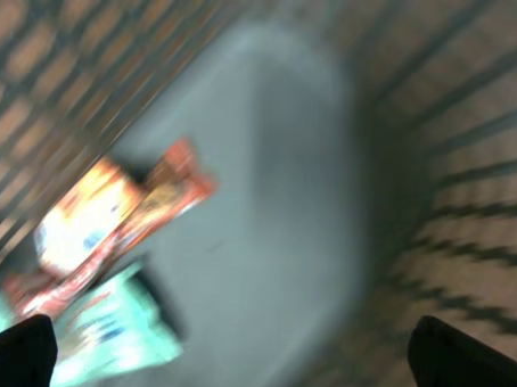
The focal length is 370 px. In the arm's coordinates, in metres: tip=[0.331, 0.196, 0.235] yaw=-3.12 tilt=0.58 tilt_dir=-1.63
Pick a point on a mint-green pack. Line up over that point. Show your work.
Mint-green pack: pixel (116, 340)
Where the gripper would land: (214, 277)
Offset right in the picture ≈ -0.078 m
Offset up in the picture ≈ -0.050 m
Picture right, in the arm's axes = (cos(yaw), sin(yaw)) = (cos(-3.12), sin(-3.12)) = (-1.000, -0.022)
Picture up, in the arm's axes = (-sin(yaw), cos(yaw)) = (0.022, -1.000)
Move = offset right * picture right + offset up * picture up = -0.078 * (-1.000, -0.022) + (-0.050) * (0.022, -1.000) = (0.077, 0.052) m
New position = tip + move = (0.331, 0.196) + (0.077, 0.052) = (0.408, 0.248) m
Length of the move = sqrt(0.077^2 + 0.052^2) = 0.093 m
Lined up before the move (within 0.02 m)? 0.093 >= 0.02, so no
